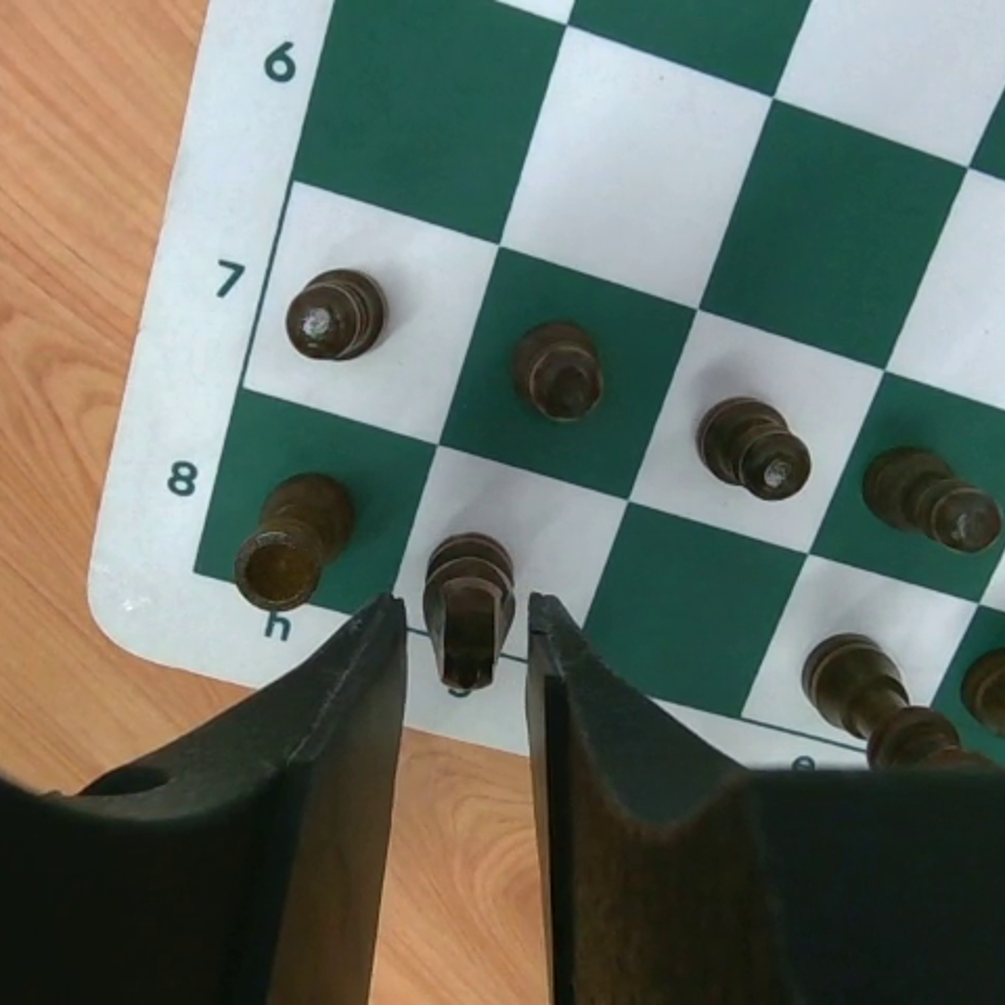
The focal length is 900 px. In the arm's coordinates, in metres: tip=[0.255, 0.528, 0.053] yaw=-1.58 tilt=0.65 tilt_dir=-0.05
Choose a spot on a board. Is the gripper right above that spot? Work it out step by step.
Board: pixel (993, 229)
Going straight down, the gripper lands at: (464, 614)
Gap right in the image ≈ 0.094 m
Gap up in the image ≈ 0.063 m
Image right, in the arm's axes = (cos(yaw), sin(yaw)) = (cos(-1.58), sin(-1.58)) = (-0.009, -1.000)
Image up, in the arm's axes = (-sin(yaw), cos(yaw)) = (1.000, -0.009)
Move = gap right × image right + gap up × image up = 0.094 × (-0.009, -1.000) + 0.063 × (1.000, -0.009) = (0.062, -0.095) m
Target = tip + move = (0.255, 0.528) + (0.062, -0.095) = (0.317, 0.433) m
Distance to move = √(0.062² + (-0.095)²) = 0.113 m
Lined up (within 0.02 m)? 0.113 ≥ 0.02, so no
